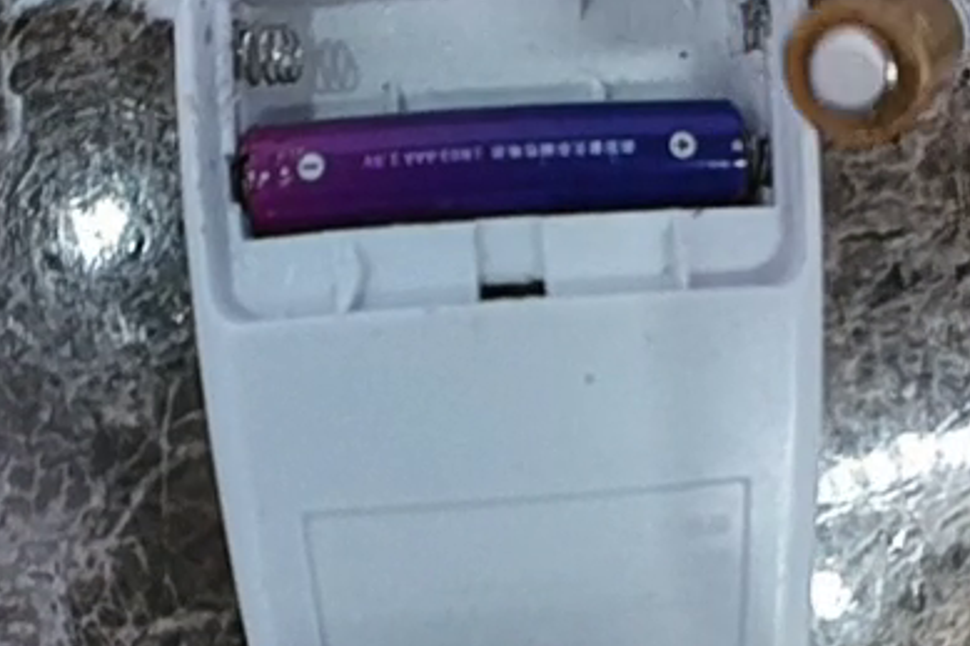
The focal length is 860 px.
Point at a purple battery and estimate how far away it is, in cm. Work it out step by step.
Pixel: (557, 158)
Opposite edges: (239, 180), (744, 147)
Apparent size = √((744 − 239)² + (180 − 147)²) = 506 px
Physical size ≈ 4.2 cm
Depth = focal length × physical size ÷ apparent size = 860 × 4.2 ÷ 506 = 7.1 cm
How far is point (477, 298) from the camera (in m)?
0.068
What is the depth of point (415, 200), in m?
0.068
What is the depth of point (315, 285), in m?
0.067
